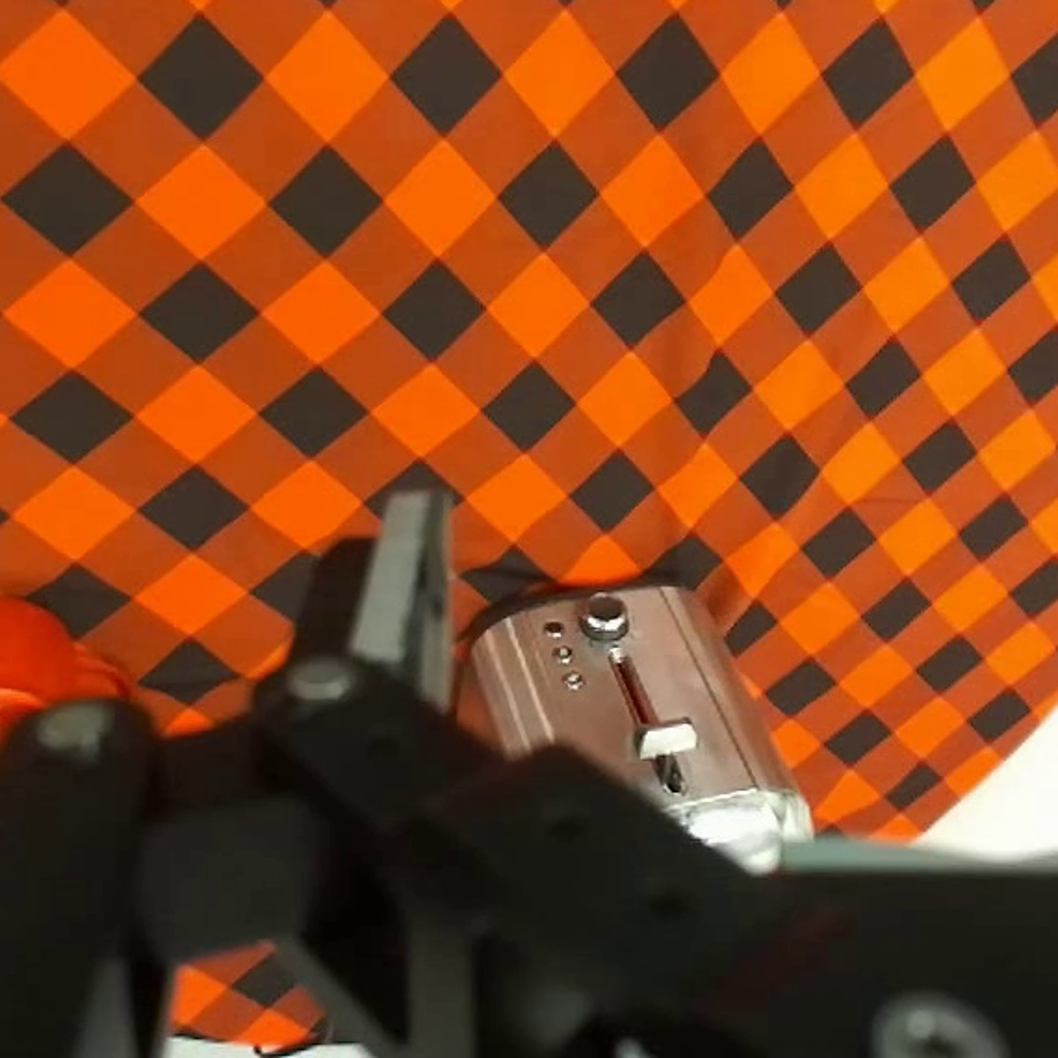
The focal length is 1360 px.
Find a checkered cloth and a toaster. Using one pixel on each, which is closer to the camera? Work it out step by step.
Checkered cloth: at (555, 117), depth ~ 65.7 cm
Toaster: at (598, 674), depth ~ 75.3 cm
Depths: 65.7 < 75.3
Answer: checkered cloth
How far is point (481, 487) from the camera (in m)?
0.76
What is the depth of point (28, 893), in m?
0.09
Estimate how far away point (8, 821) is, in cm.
9.8
